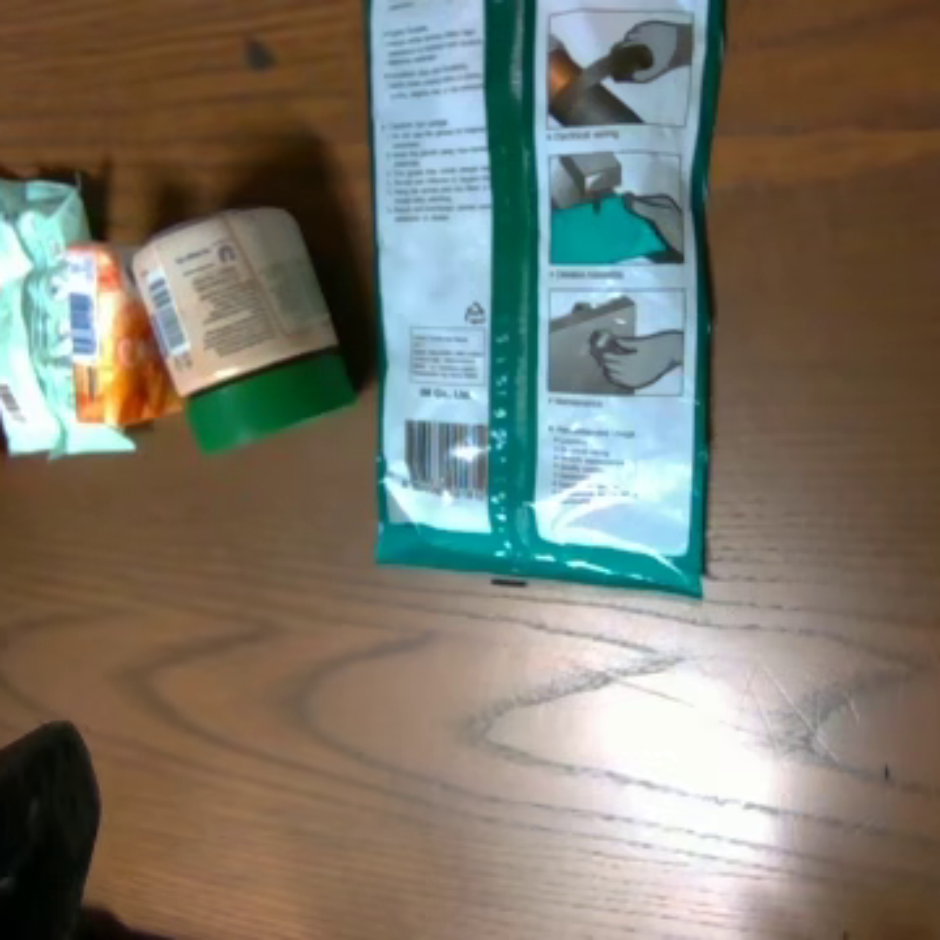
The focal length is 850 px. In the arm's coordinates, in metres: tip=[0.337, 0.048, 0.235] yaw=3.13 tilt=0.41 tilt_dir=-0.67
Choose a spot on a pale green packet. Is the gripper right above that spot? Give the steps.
Pale green packet: at (24, 223)
Spot straight below the gripper: (714, 448)
Offset right in the image ≈ -0.304 m
Offset up in the image ≈ 0.089 m
Image right, in the arm's axes = (cos(yaw), sin(yaw)) = (cos(3.13), sin(3.13)) = (-1.000, 0.012)
Image up, in the arm's axes = (-sin(yaw), cos(yaw)) = (-0.012, -1.000)
Move = offset right × image right + offset up × image up = -0.304 × (-1.000, 0.012) + 0.089 × (-0.012, -1.000) = (0.303, -0.093) m
Goal = tip + move = (0.337, 0.048) + (0.303, -0.093) = (0.640, -0.045) m
Length of the move = √(0.303² + (-0.093)²) = 0.317 m
Lined up (within 0.02 m)? 0.317 ≥ 0.02, so no
